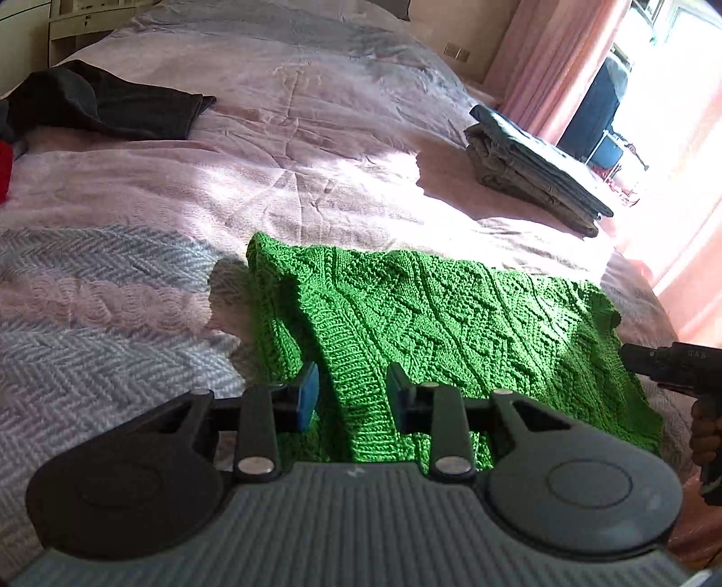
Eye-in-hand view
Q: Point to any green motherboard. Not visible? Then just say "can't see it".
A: can't see it
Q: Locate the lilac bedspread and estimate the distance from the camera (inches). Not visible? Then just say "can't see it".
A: (316, 113), 21.3 in
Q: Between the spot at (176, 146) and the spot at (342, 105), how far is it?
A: Close to 14.8 in.
